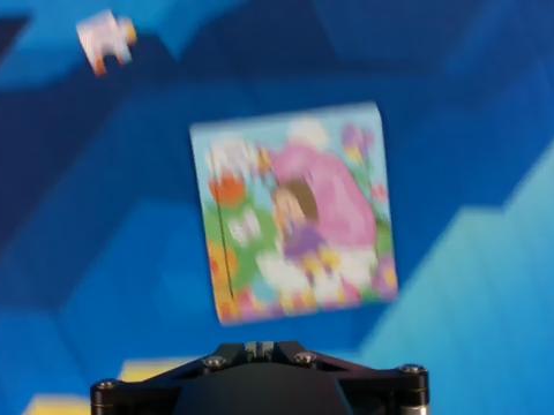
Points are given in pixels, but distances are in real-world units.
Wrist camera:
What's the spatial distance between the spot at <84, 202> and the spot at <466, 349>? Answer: Around 29.7 centimetres
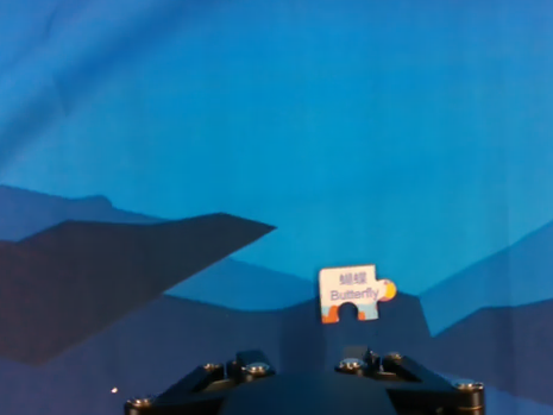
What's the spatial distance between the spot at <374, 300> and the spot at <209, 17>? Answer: Around 16.4 centimetres
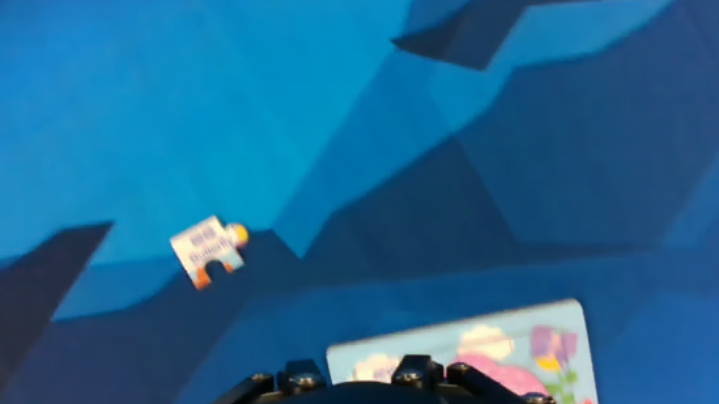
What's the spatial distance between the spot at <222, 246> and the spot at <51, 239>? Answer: Around 9.4 centimetres
